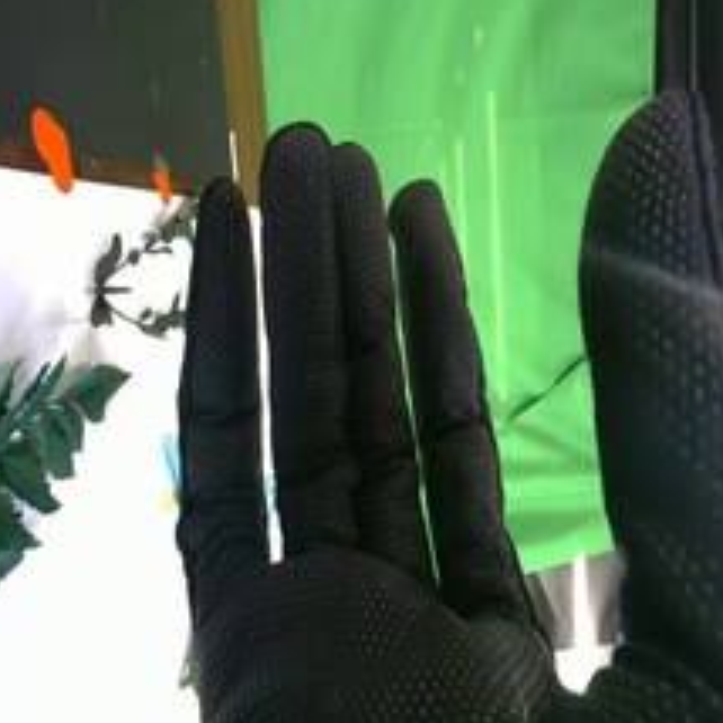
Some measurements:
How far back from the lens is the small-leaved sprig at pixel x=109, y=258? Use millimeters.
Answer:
214 millimetres
